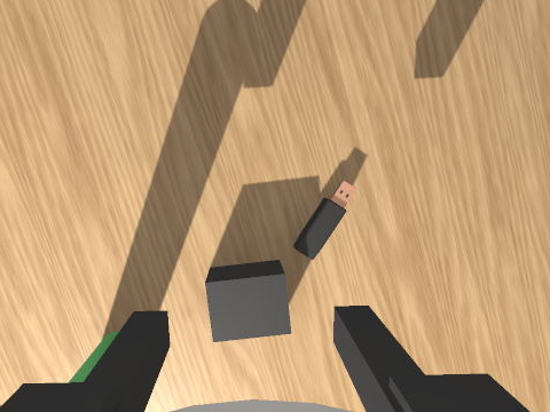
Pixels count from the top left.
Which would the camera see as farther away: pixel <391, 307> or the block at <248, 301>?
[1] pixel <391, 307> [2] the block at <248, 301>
1

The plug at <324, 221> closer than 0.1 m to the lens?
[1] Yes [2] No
2

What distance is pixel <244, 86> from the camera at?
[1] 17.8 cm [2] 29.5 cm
1

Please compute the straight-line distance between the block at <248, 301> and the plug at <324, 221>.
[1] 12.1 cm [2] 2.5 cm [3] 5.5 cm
3

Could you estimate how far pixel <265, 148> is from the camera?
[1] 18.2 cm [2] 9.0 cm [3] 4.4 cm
1

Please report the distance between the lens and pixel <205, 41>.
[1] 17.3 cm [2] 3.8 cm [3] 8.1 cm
1

